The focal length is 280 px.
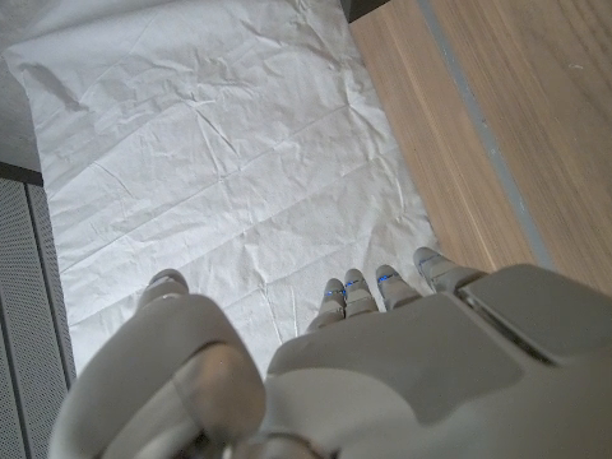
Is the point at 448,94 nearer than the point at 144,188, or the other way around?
the point at 448,94

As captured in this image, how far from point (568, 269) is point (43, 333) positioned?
5.585ft

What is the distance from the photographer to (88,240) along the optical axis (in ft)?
2.117

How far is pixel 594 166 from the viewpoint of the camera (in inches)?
7.09

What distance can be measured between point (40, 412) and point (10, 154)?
3.566ft

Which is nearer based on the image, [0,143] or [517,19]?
[517,19]

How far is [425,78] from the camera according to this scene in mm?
353

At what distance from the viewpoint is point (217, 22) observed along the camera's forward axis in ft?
2.076

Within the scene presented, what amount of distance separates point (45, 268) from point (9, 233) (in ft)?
0.643

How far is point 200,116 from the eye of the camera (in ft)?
2.039

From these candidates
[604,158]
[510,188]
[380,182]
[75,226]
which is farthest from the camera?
[75,226]

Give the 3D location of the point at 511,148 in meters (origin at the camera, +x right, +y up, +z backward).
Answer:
(0.165, 0.059, -0.245)

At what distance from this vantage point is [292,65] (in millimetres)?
592

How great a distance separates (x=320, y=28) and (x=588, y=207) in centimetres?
55.7

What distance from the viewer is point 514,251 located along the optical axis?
29.3 cm

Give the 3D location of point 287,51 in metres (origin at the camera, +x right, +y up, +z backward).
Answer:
(-0.041, 0.334, -0.596)

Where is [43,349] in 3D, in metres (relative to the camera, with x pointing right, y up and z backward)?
(-1.148, -0.485, -1.132)

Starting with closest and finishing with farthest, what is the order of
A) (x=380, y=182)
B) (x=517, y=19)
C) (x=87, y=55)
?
(x=517, y=19)
(x=380, y=182)
(x=87, y=55)

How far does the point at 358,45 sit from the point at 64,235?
788 millimetres

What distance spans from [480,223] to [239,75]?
1.735 ft

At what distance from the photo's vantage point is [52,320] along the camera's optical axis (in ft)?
3.990

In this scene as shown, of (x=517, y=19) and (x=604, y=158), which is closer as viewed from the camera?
(x=604, y=158)

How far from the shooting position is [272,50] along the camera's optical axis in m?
0.602
